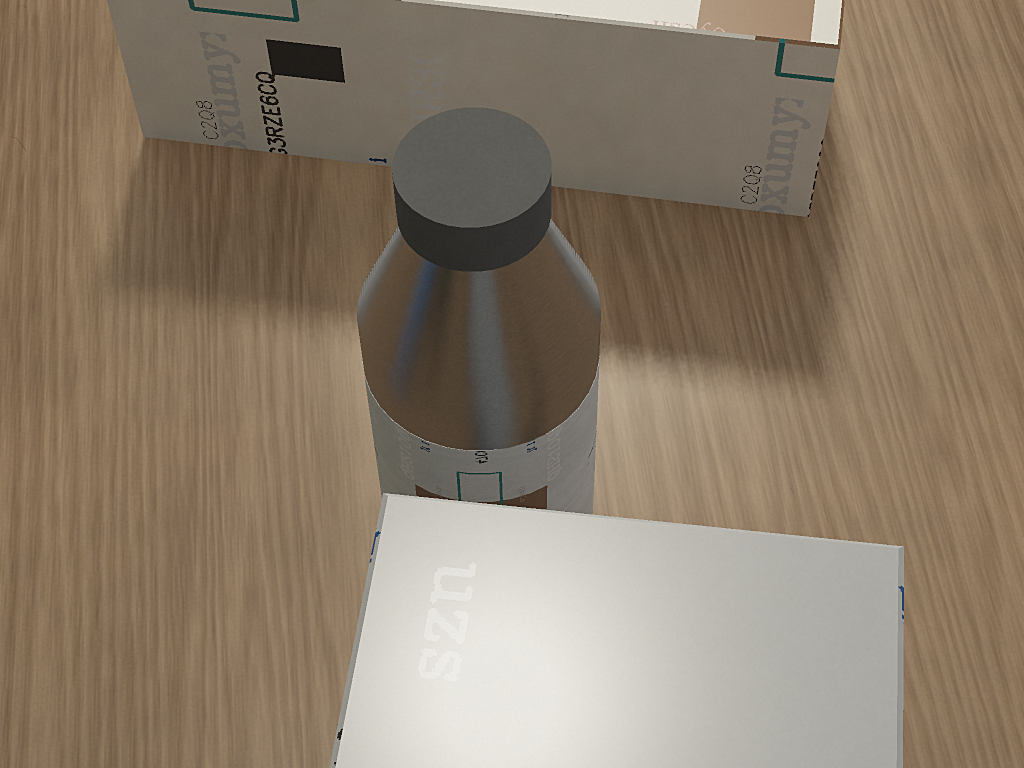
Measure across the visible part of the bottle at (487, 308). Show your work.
Real size ≈ 5.0 cm
Edges: (358, 303), (600, 313)
Size in pixels = √((600 − 358)² + (313 − 303)²) = 242 px
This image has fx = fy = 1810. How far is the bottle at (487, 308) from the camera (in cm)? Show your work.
Distance = focal length × real size ÷ size in pixels = 1810 × 5.0 ÷ 242 = 37.4 cm
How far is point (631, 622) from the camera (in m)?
0.208
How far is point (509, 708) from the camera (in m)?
0.202
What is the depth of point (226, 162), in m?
0.537
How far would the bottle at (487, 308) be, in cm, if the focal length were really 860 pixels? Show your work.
Distance = focal length × real size ÷ size in pixels = 860 × 5.0 ÷ 242 = 17.8 cm
